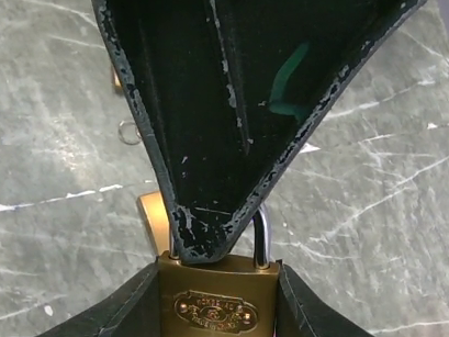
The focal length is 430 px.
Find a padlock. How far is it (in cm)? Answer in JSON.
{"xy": [219, 305], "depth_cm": 13.1}
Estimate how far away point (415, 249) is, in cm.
49.5
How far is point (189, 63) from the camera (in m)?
0.101
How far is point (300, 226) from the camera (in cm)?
43.8
